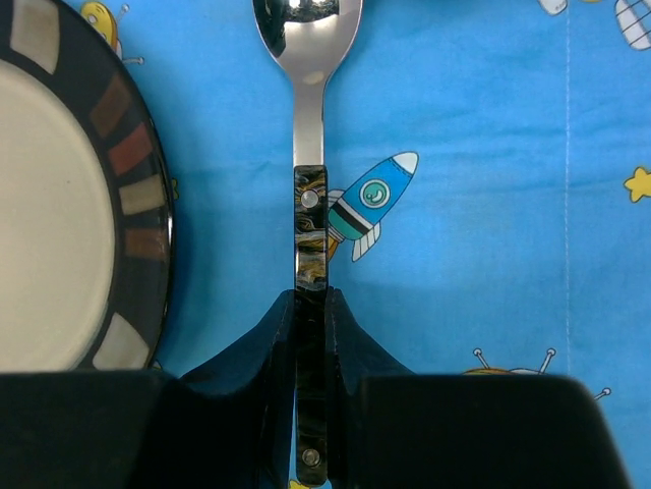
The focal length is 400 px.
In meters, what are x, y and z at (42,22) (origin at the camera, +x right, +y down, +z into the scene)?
(-0.113, -0.089, 0.157)

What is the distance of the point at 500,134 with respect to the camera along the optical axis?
6.08 inches

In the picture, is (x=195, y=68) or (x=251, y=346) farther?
(x=195, y=68)

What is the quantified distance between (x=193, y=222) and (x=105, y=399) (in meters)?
0.146

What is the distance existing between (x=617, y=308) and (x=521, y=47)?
10.6 cm

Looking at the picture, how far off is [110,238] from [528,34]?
18.6cm

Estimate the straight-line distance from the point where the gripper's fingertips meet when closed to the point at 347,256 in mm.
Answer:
25

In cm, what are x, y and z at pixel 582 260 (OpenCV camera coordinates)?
(9.7, 0.5, 15.2)

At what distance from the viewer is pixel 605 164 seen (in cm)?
15.0

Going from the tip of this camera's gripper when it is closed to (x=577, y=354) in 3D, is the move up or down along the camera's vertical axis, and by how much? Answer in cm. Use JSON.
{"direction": "down", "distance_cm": 2.2}

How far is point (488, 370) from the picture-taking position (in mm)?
158

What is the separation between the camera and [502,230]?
0.510 feet

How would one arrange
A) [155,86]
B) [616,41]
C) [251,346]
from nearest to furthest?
[251,346] → [616,41] → [155,86]

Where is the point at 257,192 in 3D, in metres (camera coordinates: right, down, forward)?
(-0.029, -0.023, 0.168)

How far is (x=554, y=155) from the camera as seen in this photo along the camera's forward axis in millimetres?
152

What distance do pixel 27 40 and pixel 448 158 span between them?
17.6cm

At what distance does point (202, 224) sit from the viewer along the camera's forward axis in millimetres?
172

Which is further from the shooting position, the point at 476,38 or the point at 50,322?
the point at 50,322

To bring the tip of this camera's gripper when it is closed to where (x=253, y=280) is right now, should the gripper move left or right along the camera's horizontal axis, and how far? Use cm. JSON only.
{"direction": "left", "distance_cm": 2.6}

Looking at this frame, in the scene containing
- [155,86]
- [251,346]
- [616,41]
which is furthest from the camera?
[155,86]

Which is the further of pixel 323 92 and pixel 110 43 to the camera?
pixel 110 43

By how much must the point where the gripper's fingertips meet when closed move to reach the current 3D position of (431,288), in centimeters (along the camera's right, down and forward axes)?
(4.7, -0.3, 1.1)

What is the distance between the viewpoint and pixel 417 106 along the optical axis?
0.158 metres

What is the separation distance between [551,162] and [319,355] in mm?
113

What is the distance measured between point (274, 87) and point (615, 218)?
0.143 m

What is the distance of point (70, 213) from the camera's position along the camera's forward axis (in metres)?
0.173

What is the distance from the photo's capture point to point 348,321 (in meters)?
0.111
